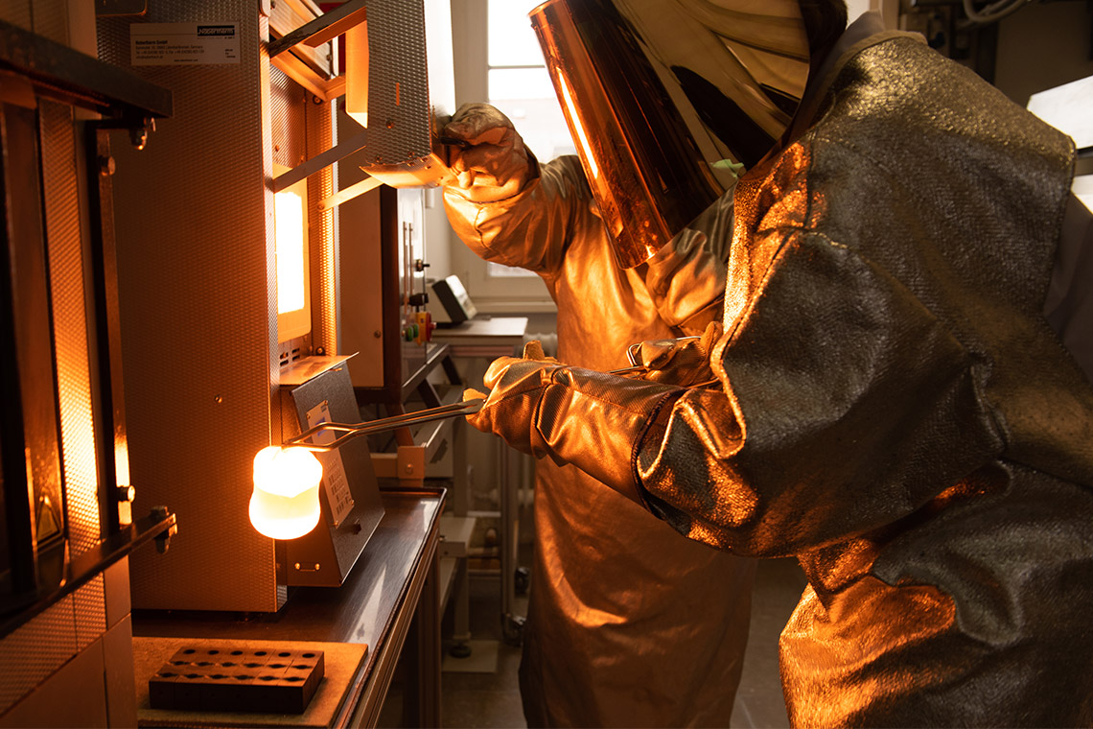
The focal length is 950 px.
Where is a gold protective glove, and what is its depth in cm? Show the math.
Pixel: (570, 414)
Opposite edges: (468, 390), (640, 434)
Size in the image = √((640 − 468)² + (434 − 390)²) = 178 px
Real size ≈ 24.4 cm
Distance from the camera = focal length × real size / size in the image = 950 × 24.4 / 178 = 130.2 cm
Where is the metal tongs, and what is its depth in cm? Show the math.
Pixel: (381, 424)
Opposite edges: (282, 446), (483, 402)
Size in the image = √((483 − 282)² + (446 − 402)²) = 206 px
Real size ≈ 30.7 cm
Distance from the camera = focal length × real size / size in the image = 950 × 30.7 / 206 = 141.6 cm
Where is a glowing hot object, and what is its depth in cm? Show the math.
Pixel: (286, 492)
Opposite edges: (282, 538), (289, 448)
Size in the image = √((289 − 282)² + (538 − 448)²) = 90 px
Real size ≈ 12.7 cm
Distance from the camera = focal length × real size / size in the image = 950 × 12.7 / 90 = 134.1 cm
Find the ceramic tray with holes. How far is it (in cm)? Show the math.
Pixel: (237, 679)
Opposite edges: (148, 683), (320, 676)
Size in the image = √((320 − 148)² + (683 − 676)²) = 172 px
Real size ≈ 23.3 cm
Distance from the camera = focal length × real size / size in the image = 950 × 23.3 / 172 = 128.7 cm
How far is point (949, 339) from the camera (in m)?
1.027
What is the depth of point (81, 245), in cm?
103.2
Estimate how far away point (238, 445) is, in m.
1.524
